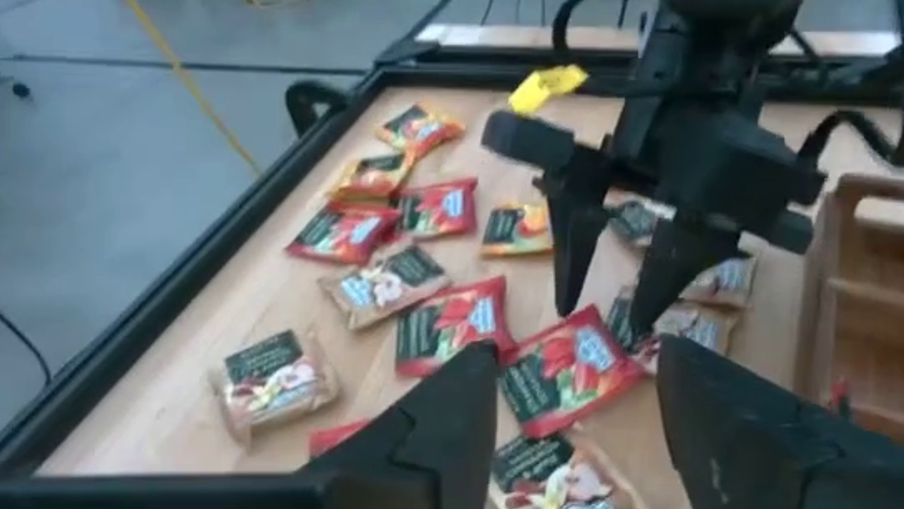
Scanning the gripper left-to-right across the camera view, does it line up with the red tea sachet at pixel <457, 318> before or after crossing where it is now? Answer: before
To bring the red tea sachet at pixel <457, 318> within the gripper's grasp, should the gripper travel toward the camera image's left side? Answer: yes
